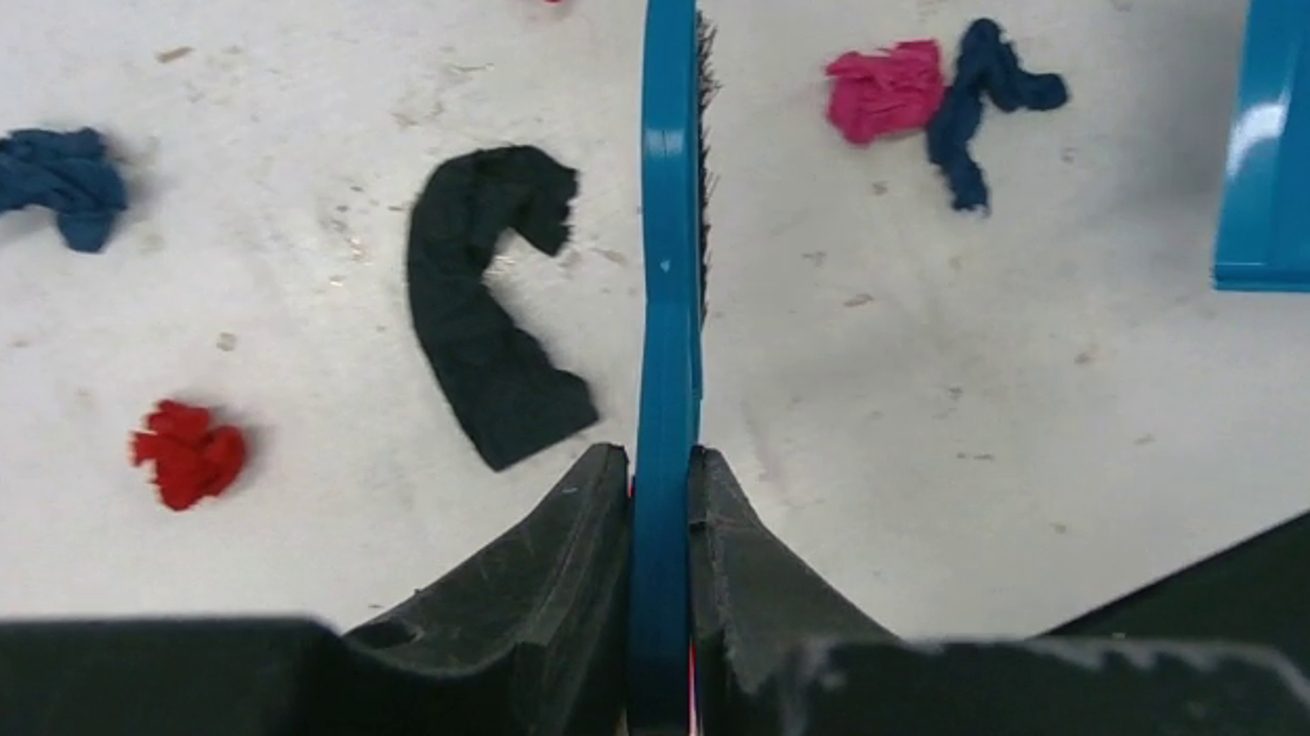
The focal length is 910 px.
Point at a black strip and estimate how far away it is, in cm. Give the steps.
Position in the image: (484, 314)
Edges: (485, 150), (512, 464)
Apparent span = √((512 − 485)² + (464 − 150)²) = 315 px
Physical span ≈ 11.9 cm
Distance from the camera = focal length × physical span / apparent span = 910 × 11.9 / 315 = 34.4 cm
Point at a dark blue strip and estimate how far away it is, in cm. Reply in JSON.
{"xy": [966, 112], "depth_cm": 35.2}
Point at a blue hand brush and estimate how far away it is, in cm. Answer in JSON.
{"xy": [667, 223], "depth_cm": 15.3}
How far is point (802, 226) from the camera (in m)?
0.36
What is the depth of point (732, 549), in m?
0.10
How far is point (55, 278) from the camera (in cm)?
34.3
